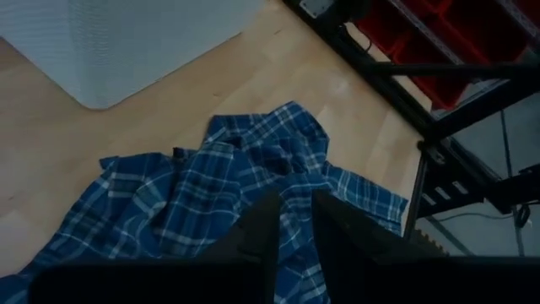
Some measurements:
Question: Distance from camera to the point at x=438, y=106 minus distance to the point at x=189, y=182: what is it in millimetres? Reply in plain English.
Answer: by 1642mm

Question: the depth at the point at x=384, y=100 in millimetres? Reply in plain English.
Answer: About 658mm from the camera.

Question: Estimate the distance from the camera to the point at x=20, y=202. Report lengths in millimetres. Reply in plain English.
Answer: I'd estimate 247mm.

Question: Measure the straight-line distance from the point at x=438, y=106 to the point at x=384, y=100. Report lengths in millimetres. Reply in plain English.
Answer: I'd say 1549mm.

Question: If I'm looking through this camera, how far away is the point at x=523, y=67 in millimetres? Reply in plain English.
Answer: Roughly 501mm from the viewpoint.

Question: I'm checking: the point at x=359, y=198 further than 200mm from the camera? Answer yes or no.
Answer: yes

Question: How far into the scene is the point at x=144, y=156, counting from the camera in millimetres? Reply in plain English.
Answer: Approximately 270mm.

